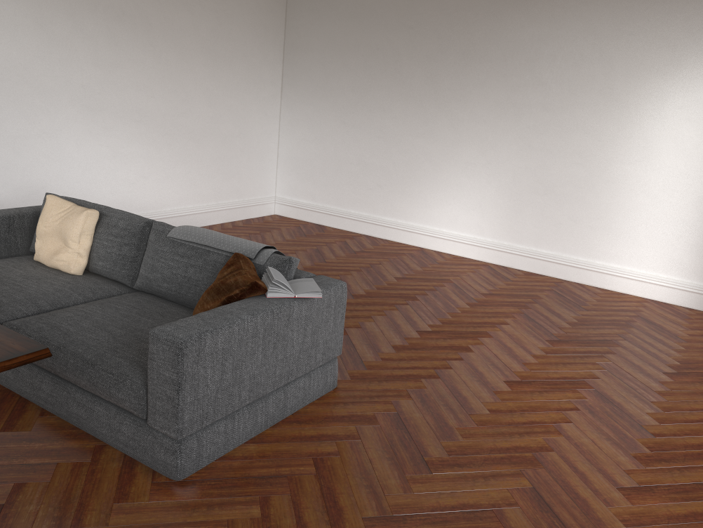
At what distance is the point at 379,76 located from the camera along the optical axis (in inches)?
286

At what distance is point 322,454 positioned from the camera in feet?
9.59

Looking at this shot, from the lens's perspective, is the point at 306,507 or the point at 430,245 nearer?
the point at 306,507

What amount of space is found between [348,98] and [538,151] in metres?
2.40

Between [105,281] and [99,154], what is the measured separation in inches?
100

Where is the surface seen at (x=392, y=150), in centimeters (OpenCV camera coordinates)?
(48, -133, 735)

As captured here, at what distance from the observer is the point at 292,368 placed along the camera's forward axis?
3.18 m

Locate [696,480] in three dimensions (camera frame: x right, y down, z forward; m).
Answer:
(1.68, 1.05, 3.01)

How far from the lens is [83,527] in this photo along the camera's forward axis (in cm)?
230

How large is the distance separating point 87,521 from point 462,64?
581cm

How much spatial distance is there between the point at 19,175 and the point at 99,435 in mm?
3426

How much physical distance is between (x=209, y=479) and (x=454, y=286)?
3.68 metres

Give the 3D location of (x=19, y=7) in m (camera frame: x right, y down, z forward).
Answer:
(-2.70, -2.08, 5.10)

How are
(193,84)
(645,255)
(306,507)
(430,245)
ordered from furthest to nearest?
(430,245) → (193,84) → (645,255) → (306,507)

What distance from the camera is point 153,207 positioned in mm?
6694

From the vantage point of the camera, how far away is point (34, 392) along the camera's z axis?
10.2ft

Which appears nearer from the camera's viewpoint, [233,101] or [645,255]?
[645,255]

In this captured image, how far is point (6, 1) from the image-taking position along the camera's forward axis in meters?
5.01

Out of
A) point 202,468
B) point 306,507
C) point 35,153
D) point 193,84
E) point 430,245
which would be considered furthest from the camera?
point 430,245

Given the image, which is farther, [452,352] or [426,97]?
[426,97]

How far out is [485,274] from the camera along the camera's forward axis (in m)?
6.40

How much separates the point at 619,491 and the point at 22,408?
290 cm

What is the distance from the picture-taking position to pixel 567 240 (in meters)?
6.44
